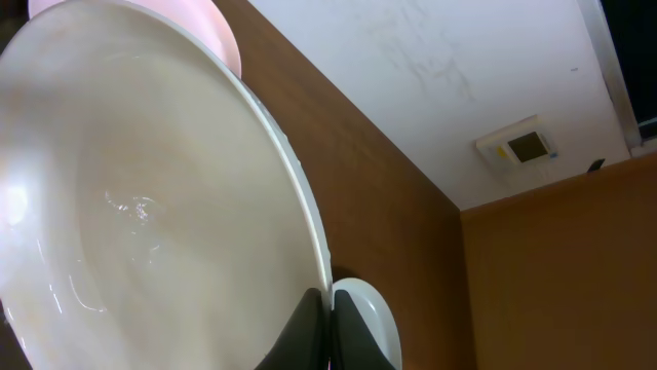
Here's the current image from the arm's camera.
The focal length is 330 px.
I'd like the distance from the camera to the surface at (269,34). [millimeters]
532
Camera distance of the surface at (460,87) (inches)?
23.3
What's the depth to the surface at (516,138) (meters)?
0.648
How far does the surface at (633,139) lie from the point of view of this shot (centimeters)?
63.4
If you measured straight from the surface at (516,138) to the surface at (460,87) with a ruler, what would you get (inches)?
6.5
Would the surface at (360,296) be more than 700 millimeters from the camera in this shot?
No
